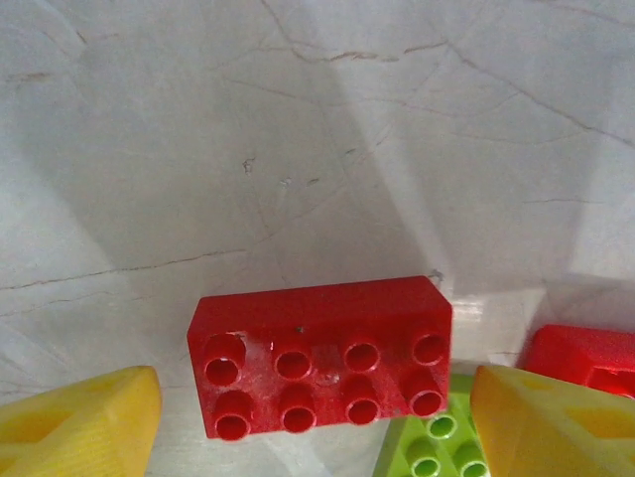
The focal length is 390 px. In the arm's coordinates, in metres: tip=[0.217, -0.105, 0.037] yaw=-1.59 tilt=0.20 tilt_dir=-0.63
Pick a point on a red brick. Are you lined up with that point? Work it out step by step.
Red brick: at (322, 359)
Spot straight below the gripper: (313, 379)
Error right in the picture ~ 0.002 m
Error up in the picture ~ 0.006 m
Picture right, in the arm's axes = (cos(yaw), sin(yaw)) = (cos(-1.59), sin(-1.59)) = (-0.019, -1.000)
Picture up, in the arm's axes = (-sin(yaw), cos(yaw)) = (1.000, -0.019)
Move = error right * picture right + error up * picture up = 0.002 * (-0.019, -1.000) + 0.006 * (1.000, -0.019) = (0.006, -0.002) m
New position = tip + move = (0.217, -0.105) + (0.006, -0.002) = (0.223, -0.107) m
Length of the move = sqrt(0.006**2 + (-0.002)**2) = 0.006 m
Lined up (within 0.02 m)? 0.006 < 0.02, so yes
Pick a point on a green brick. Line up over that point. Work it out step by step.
Green brick: at (437, 450)
Spot straight below the gripper: (313, 379)
Error right in the picture ~ 0.039 m
Error up in the picture ~ -0.035 m
Picture right, in the arm's axes = (cos(yaw), sin(yaw)) = (cos(-1.59), sin(-1.59)) = (-0.019, -1.000)
Picture up, in the arm's axes = (-sin(yaw), cos(yaw)) = (1.000, -0.019)
Move = error right * picture right + error up * picture up = 0.039 * (-0.019, -1.000) + (-0.035) * (1.000, -0.019) = (-0.036, -0.038) m
New position = tip + move = (0.217, -0.105) + (-0.036, -0.038) = (0.181, -0.143) m
Length of the move = sqrt((-0.036)**2 + (-0.038)**2) = 0.052 m
Lined up already (within 0.02 m)? 0.052 >= 0.02, so no
